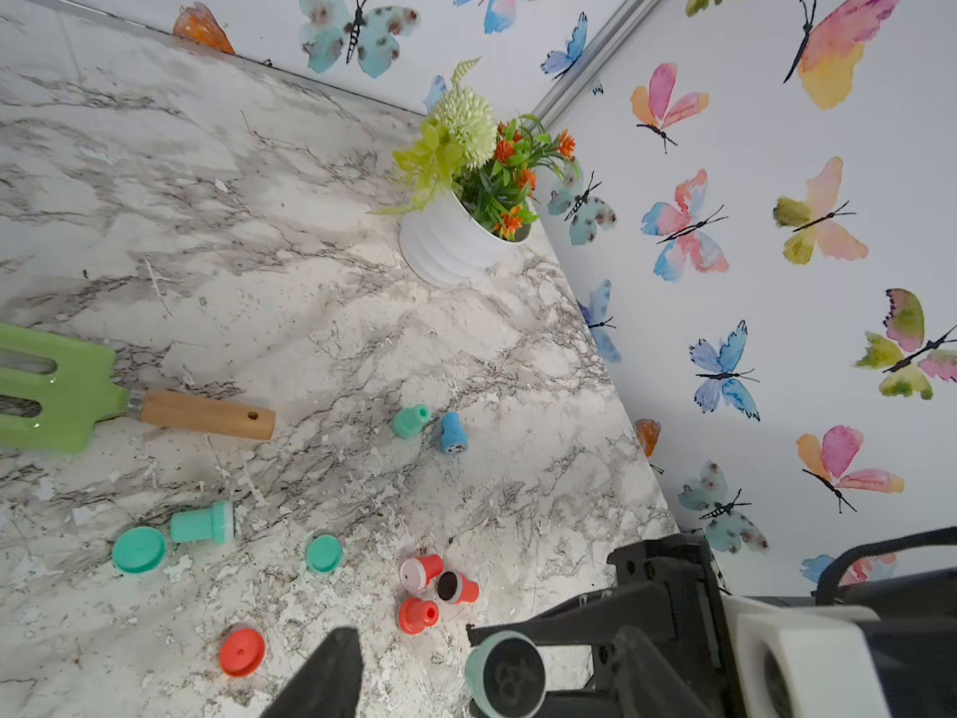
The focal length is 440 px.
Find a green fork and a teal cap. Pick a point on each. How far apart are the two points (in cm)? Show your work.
Green fork: pixel (75, 393), depth ≈ 27.5 cm
Teal cap: pixel (140, 550), depth ≈ 27.1 cm
Offset across the image ≈ 10.1 cm
Depth offset = 27.5 - 27.1 = 0.4 cm
Straight-line distance = √(offset across the image² + depth offset²) = √(10.1² + 0.4²) = 10.1 cm
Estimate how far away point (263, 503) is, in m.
0.33
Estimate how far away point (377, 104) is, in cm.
58.5
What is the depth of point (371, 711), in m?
0.33
